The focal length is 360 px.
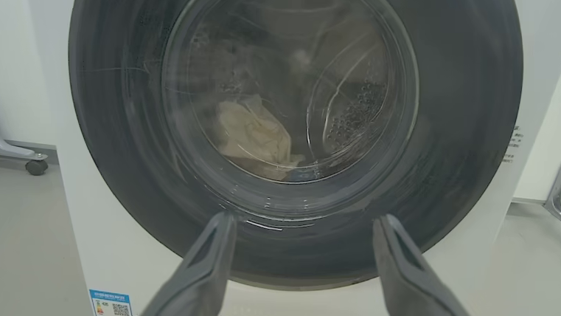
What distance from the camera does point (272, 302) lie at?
21.45 inches

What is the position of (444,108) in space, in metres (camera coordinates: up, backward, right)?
(0.053, -0.385, 0.180)

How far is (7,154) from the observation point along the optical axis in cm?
132.9

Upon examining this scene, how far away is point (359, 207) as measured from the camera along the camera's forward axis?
46.2 cm

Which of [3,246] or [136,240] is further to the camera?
[3,246]

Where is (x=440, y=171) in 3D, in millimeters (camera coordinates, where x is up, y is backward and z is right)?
(-16, -404, 184)

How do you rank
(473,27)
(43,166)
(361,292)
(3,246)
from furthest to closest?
(43,166)
(3,246)
(361,292)
(473,27)

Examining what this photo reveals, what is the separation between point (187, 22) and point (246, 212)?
0.241 meters

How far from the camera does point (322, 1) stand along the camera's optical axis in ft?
1.302

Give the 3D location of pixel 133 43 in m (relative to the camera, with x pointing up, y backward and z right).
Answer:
(0.123, -0.402, -0.159)

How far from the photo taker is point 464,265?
1.568 feet

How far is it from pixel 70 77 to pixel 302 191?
308 mm

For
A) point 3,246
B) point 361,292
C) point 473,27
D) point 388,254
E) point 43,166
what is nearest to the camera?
point 388,254

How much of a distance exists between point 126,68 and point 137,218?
7.36 inches

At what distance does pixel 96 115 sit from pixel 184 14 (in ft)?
0.485

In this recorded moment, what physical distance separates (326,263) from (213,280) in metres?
0.394

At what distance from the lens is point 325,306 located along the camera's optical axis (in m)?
0.536

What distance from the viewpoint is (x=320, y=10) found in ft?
1.333

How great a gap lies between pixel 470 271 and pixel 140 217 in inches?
17.77

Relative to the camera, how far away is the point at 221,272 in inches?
3.51

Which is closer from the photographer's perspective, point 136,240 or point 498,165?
point 498,165

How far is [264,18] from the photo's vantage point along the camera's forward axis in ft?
1.389

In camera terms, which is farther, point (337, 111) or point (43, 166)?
point (43, 166)
